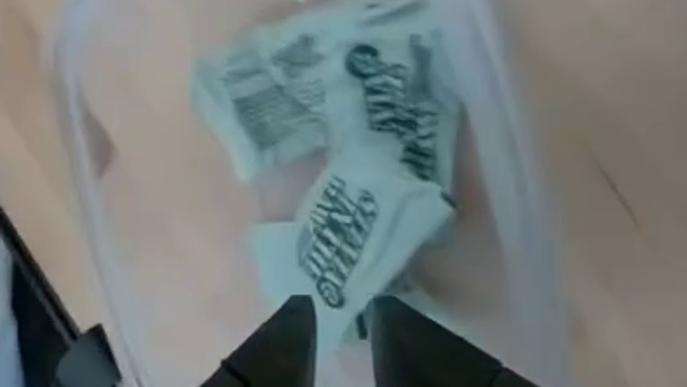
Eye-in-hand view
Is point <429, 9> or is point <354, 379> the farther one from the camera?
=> Point <354, 379> is deeper.
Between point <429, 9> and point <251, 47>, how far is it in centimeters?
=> Looks like 4.3 cm.
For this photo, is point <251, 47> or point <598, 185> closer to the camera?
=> Point <598, 185> is the nearer one.
